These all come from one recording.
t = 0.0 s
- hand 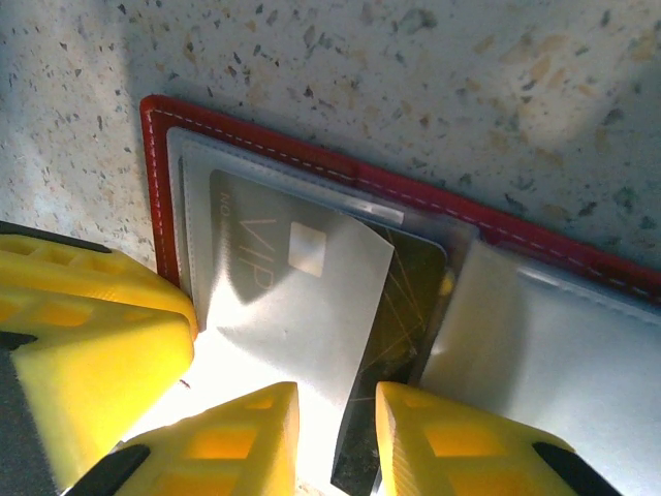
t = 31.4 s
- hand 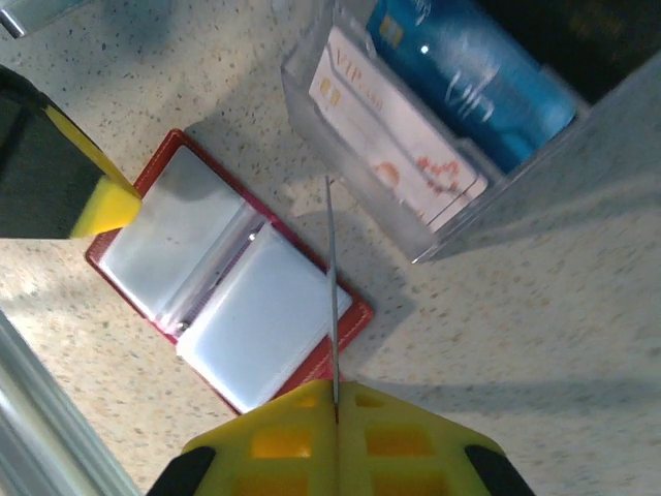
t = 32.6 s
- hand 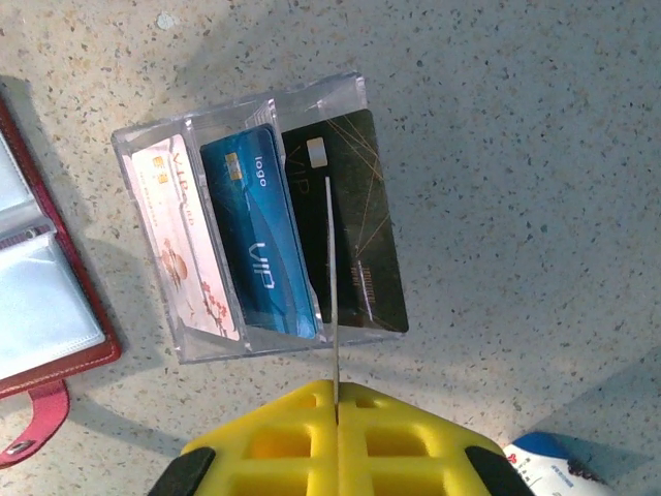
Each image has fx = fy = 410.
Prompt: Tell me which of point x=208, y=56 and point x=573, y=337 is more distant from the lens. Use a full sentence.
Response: When point x=208, y=56 and point x=573, y=337 are compared by camera distance, the farther is point x=573, y=337.

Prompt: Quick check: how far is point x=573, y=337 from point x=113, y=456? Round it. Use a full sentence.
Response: Measured in 3D, the distance from point x=573, y=337 to point x=113, y=456 is 11 inches.

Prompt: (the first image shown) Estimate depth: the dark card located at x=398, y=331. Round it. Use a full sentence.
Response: The camera depth at the dark card located at x=398, y=331 is 3 inches.

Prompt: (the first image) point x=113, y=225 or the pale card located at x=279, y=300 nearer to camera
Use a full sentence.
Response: Between point x=113, y=225 and the pale card located at x=279, y=300, the one more in the foreground is the pale card located at x=279, y=300.

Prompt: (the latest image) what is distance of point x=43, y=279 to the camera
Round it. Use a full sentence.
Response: The camera depth at point x=43, y=279 is 8 inches.

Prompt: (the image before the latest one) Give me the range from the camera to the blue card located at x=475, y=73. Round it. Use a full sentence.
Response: Seen from the camera, the blue card located at x=475, y=73 lies at a depth of 6 inches.

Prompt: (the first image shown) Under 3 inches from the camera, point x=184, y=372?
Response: No.

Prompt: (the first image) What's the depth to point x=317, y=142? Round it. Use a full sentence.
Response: The distance between the camera and point x=317, y=142 comes out to 3 inches.

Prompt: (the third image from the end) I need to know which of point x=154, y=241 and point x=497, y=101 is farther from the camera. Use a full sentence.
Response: Given point x=154, y=241 and point x=497, y=101, the farther one from the lens is point x=154, y=241.

